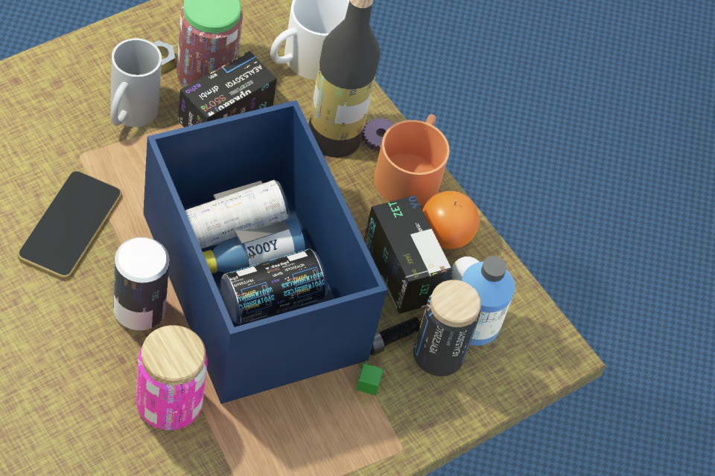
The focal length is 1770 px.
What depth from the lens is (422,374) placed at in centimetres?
225.3

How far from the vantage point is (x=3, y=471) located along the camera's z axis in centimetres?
210.4

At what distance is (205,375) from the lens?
210.4 cm

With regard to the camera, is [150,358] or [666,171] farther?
[666,171]

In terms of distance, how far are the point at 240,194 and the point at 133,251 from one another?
17.3cm

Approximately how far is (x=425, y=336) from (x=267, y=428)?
8.92 inches

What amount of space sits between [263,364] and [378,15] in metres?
1.679

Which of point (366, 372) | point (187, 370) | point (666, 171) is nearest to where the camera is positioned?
point (187, 370)

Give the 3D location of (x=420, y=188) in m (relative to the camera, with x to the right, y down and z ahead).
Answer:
(0.084, -0.066, 2.362)

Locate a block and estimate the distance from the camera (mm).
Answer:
[369,379], 2208 mm

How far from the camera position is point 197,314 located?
2185 millimetres

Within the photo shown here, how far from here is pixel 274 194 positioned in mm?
2246

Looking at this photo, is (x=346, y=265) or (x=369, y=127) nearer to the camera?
(x=346, y=265)

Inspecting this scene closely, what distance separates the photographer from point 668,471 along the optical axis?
125.30 inches

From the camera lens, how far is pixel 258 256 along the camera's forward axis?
226.5 cm

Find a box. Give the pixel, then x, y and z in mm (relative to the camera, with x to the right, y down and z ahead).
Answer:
[406,252], at (62, 19, 2260)

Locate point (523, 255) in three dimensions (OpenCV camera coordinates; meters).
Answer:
(0.319, 0.034, 3.406)

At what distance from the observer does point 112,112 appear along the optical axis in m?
2.337

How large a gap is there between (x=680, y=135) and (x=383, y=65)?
0.626 meters
